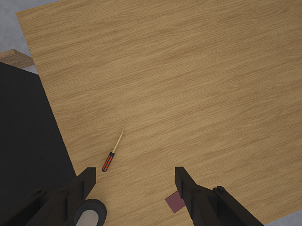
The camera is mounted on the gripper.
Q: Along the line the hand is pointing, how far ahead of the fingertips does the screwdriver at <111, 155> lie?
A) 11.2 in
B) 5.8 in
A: A
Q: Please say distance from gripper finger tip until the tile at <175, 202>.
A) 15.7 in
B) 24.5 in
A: A
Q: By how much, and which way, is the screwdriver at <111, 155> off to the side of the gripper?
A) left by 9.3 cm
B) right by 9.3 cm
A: A
